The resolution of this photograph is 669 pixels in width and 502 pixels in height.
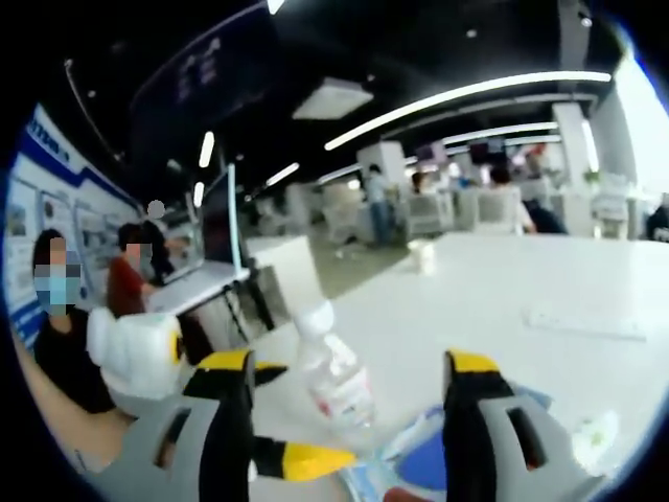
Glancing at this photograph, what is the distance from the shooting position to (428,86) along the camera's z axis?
257.2 cm

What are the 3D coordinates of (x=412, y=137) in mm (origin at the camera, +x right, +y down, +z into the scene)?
(1463, -2592, 4222)

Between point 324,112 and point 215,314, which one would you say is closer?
point 215,314

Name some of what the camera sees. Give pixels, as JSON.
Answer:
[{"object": "water bottle", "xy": [332, 377]}]

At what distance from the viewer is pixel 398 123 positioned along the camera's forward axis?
4.082 m

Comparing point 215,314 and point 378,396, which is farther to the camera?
point 215,314

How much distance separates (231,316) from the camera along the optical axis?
4.690ft

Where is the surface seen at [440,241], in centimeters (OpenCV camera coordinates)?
(41.0, -6.5, 89.9)

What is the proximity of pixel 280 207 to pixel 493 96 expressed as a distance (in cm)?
488.6

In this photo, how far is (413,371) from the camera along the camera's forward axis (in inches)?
11.02

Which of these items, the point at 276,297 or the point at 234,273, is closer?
the point at 234,273

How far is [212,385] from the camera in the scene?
0.221 feet

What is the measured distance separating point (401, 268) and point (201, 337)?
4.320 ft

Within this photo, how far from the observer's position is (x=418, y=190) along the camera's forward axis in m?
2.607

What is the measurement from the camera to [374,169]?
3.278m

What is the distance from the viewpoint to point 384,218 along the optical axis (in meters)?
3.394

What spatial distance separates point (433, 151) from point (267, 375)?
11.076 ft

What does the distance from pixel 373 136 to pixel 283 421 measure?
4918 mm
